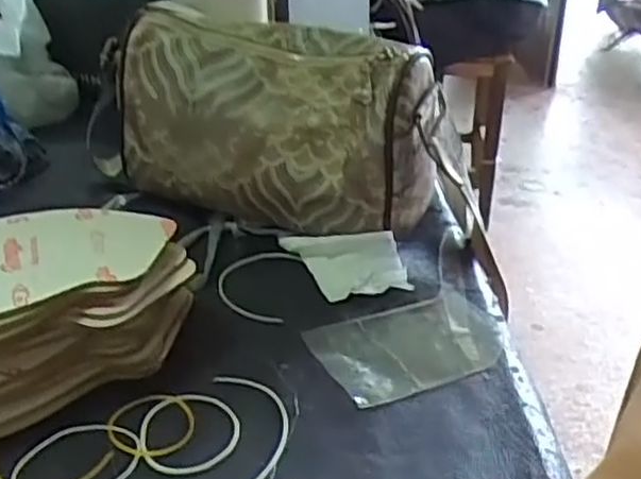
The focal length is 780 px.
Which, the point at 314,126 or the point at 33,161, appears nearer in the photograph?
the point at 314,126

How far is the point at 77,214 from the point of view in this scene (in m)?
0.477

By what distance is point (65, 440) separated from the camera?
0.397 metres

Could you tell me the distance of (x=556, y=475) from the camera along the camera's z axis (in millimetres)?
378

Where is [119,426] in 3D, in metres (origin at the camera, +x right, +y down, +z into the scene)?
(-0.104, 0.096, 0.404)

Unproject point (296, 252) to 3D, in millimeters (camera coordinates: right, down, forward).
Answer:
(-17, 9, 544)

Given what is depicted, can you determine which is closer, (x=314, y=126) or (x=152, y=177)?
(x=314, y=126)

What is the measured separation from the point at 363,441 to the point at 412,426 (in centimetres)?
2.9

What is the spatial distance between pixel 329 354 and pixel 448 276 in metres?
0.121

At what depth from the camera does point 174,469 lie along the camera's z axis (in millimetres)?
380

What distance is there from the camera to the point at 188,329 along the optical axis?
484 millimetres

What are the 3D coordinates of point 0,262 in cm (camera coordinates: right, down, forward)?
(-17.4, 1.3, 42.6)

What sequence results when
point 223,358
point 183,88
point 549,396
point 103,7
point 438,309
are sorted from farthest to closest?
point 549,396 > point 103,7 > point 183,88 > point 438,309 > point 223,358

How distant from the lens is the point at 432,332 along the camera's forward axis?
486 mm

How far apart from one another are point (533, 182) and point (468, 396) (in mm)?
2402

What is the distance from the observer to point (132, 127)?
578 mm

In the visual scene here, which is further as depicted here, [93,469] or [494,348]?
[494,348]

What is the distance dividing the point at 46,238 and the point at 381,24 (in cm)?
87.4

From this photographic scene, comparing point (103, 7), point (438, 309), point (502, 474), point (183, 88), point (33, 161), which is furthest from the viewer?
point (103, 7)

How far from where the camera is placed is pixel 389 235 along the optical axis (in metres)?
0.532

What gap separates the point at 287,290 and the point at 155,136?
15.7 cm

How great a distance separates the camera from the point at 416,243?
0.564 meters

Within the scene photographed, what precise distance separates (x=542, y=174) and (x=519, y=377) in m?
2.476
